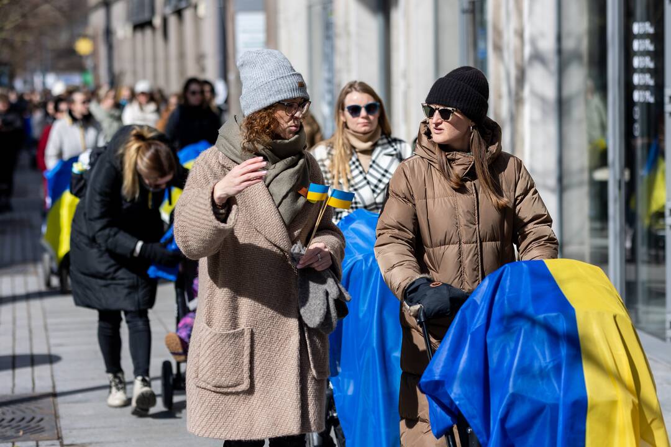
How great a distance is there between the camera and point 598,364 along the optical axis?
6.28m

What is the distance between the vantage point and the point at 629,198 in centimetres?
1660

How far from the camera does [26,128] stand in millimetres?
73785

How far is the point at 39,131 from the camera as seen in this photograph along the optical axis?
2421 inches

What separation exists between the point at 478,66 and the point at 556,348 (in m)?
15.7

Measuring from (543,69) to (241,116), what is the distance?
1071cm

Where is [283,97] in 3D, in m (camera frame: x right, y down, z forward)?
(-0.17, -0.42, 7.52)

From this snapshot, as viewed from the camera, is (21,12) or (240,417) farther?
(21,12)

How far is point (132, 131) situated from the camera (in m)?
12.5

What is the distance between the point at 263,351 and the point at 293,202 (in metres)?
0.52

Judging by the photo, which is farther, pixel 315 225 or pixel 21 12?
pixel 21 12

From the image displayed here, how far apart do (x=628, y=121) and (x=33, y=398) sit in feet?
17.2

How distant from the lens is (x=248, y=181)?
699cm

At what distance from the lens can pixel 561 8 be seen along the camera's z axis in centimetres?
1832

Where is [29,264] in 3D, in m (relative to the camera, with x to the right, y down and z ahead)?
(-3.68, 0.49, 27.11)

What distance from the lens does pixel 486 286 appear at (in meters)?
6.70

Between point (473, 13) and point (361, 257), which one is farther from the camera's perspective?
point (473, 13)

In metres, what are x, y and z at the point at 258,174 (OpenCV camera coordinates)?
(-0.24, -0.15, 6.98)

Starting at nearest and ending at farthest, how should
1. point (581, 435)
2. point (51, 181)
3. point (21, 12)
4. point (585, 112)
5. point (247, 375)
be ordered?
point (581, 435) < point (247, 375) < point (585, 112) < point (51, 181) < point (21, 12)

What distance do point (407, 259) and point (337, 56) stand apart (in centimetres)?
2393

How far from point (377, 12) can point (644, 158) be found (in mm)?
13675

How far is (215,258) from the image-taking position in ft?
25.2

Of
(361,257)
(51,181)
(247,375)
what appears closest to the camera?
(247,375)
